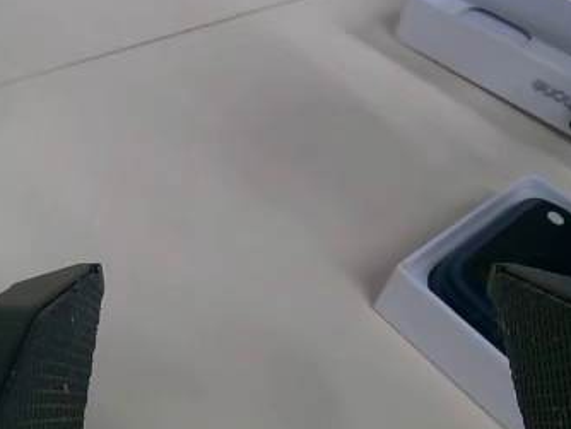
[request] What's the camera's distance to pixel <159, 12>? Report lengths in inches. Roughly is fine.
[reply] Around 12 inches
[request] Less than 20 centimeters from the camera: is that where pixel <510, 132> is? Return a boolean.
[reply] False
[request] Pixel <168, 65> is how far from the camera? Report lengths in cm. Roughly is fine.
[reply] Around 27 centimeters
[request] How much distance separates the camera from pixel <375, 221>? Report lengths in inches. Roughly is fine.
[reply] Around 9 inches
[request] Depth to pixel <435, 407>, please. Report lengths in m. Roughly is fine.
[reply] Around 0.19 meters
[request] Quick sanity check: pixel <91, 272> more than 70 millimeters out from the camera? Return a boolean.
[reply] True
